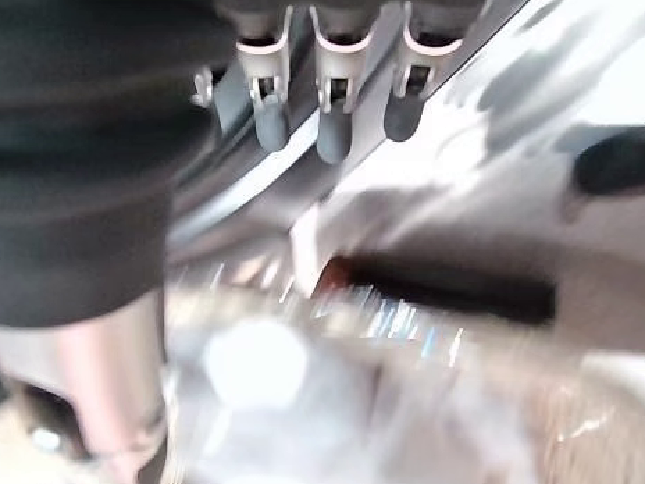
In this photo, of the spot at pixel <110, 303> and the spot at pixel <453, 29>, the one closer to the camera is the spot at pixel <110, 303>.
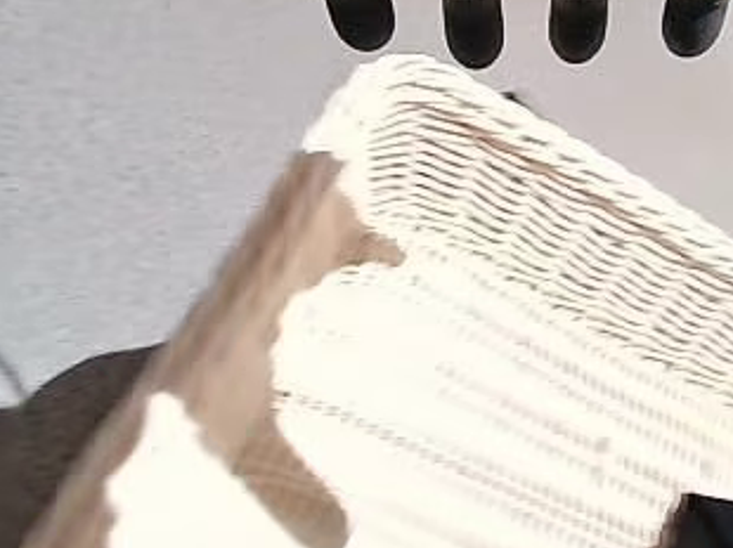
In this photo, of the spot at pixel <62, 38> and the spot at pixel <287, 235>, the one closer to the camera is the spot at pixel <287, 235>.
